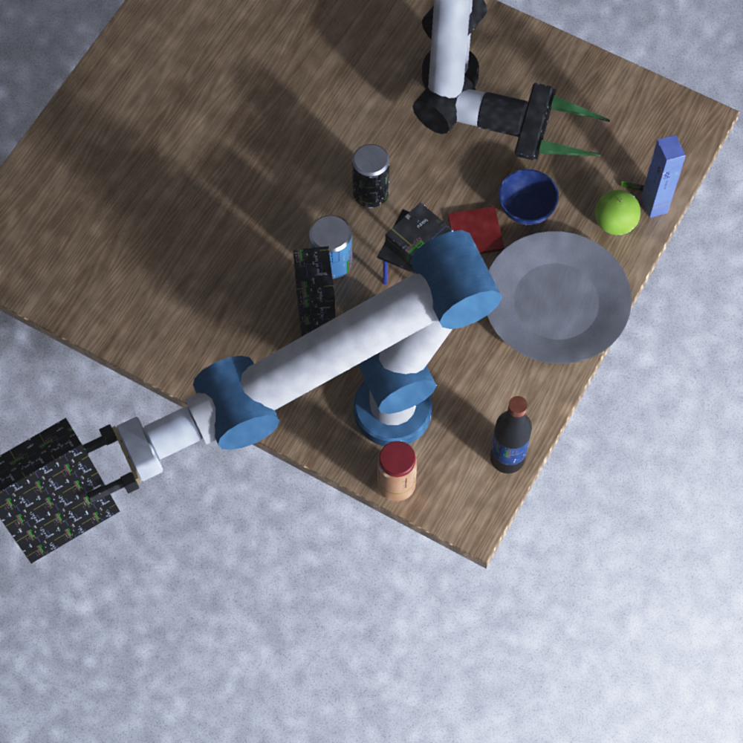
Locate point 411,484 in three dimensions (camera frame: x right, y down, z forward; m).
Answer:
(0.068, 0.189, 2.927)

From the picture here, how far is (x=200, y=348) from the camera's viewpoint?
3087 millimetres

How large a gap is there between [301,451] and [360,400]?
13.4 cm

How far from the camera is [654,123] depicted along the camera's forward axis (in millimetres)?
3278

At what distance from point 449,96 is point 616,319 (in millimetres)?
502

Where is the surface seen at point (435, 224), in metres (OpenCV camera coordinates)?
(0.111, -0.254, 3.016)

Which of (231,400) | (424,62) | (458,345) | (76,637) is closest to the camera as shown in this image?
(231,400)

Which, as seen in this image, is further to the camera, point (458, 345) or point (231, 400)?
point (458, 345)

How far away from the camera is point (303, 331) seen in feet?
9.963

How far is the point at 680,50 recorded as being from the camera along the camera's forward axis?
416.0 cm

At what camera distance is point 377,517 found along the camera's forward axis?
368.1cm

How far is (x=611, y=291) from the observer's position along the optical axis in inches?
122.88

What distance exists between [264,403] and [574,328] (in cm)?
66.0

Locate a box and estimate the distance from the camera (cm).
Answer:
[50,491], 267.9 cm

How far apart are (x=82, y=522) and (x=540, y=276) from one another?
3.078 feet

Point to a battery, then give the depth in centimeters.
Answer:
(631, 186), 321.2 centimeters

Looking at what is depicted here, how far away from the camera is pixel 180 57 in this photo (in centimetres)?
333.7

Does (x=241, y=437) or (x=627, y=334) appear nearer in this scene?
(x=241, y=437)

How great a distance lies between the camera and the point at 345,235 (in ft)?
10.023
